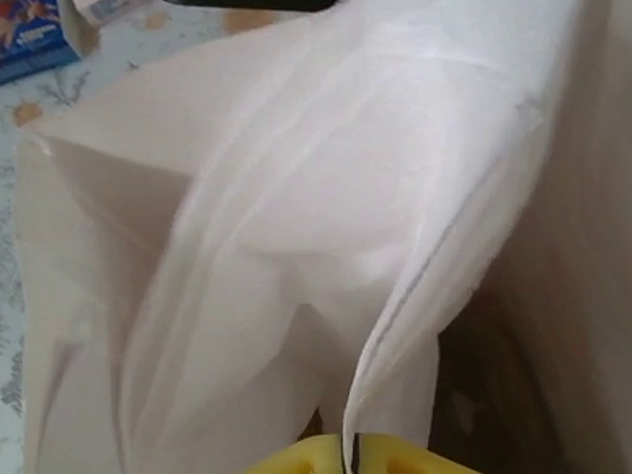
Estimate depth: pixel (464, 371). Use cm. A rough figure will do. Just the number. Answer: 29
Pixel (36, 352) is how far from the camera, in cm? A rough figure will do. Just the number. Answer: 11
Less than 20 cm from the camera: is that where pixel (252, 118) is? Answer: Yes.
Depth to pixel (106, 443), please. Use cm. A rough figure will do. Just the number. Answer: 11
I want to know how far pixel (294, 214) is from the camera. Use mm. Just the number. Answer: 116
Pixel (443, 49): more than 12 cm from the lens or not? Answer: No.
